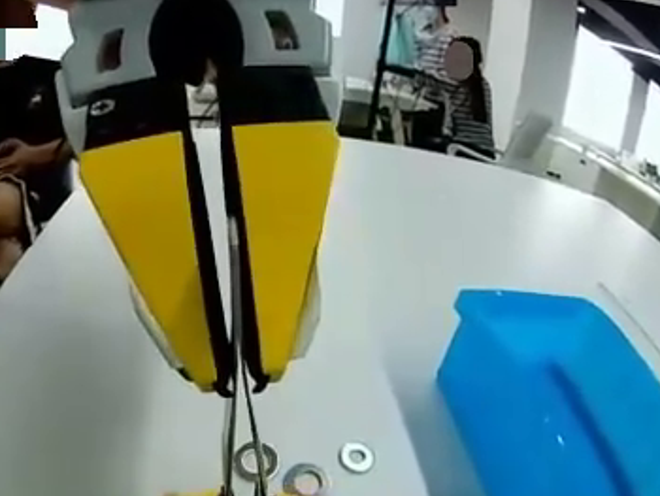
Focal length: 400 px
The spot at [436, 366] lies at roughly 21.7cm from the camera.
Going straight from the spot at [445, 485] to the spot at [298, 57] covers 16.9cm.
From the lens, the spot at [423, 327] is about 24.8cm away.
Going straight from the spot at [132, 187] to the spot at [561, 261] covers 46.1cm.
